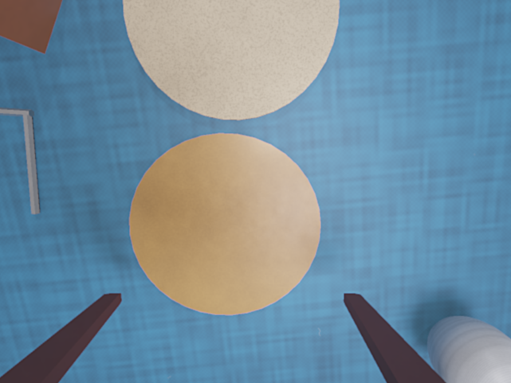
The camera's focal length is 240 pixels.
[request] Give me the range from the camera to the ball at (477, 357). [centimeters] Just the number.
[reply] 10.9
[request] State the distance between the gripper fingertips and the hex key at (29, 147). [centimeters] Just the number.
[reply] 12.3
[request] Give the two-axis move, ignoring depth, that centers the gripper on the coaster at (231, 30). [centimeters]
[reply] left 0.0, then up 12.4
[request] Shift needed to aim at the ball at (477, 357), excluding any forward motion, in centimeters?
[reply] right 11.3, then down 2.4
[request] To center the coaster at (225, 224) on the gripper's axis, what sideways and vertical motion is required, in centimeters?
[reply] left 0.5, then up 3.1
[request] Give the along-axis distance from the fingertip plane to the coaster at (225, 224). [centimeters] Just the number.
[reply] 1.5
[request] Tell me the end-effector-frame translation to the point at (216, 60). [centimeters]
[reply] left 0.7, then up 11.1, then forward 1.5
